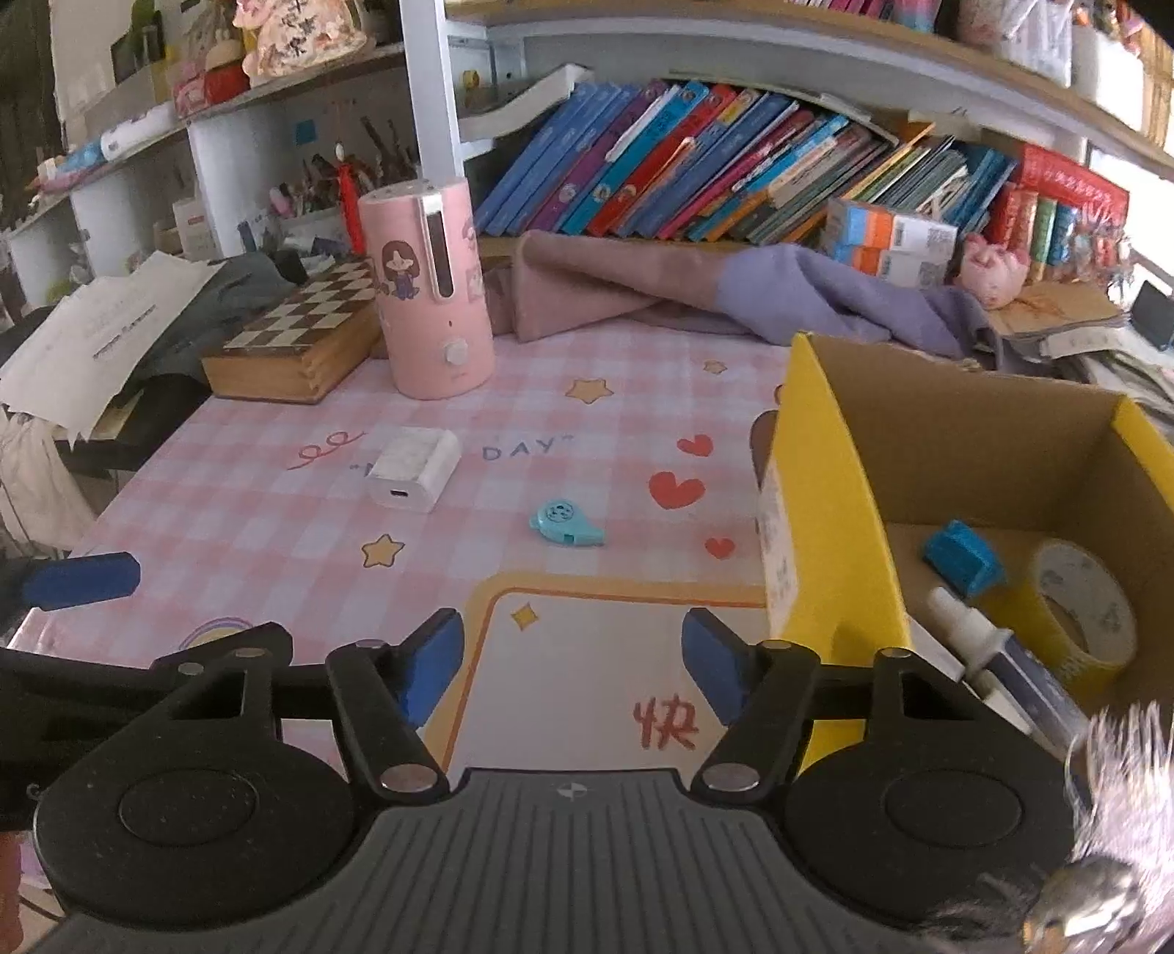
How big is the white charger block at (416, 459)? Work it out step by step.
Actual size: about 5.7 cm
Endpoints: (391, 507), (434, 428)
Size in the image = sqrt((434 - 391)^2 + (507 - 428)^2) = 90 px
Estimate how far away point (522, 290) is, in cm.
47.0
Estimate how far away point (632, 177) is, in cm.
53.6
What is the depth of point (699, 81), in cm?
45.5
